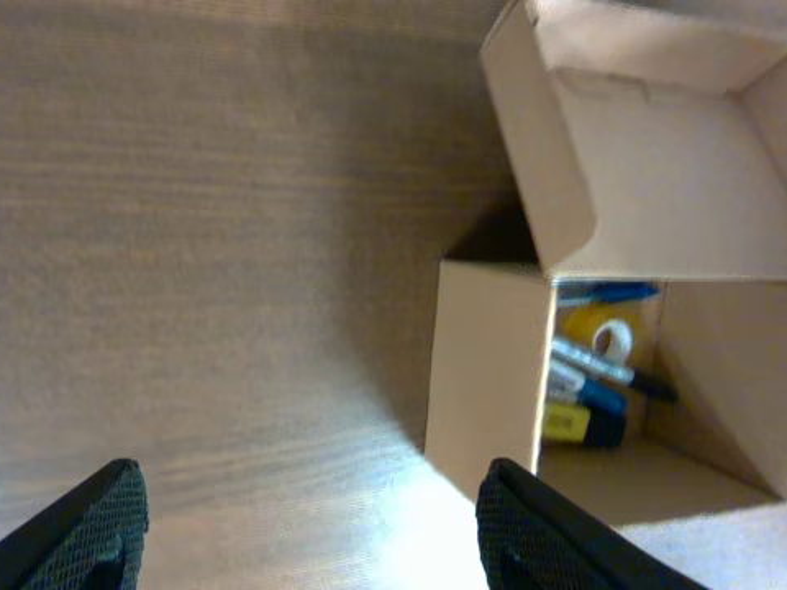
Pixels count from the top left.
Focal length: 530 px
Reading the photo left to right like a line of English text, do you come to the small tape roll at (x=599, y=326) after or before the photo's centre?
after
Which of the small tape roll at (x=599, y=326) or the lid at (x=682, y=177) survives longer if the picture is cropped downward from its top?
the small tape roll
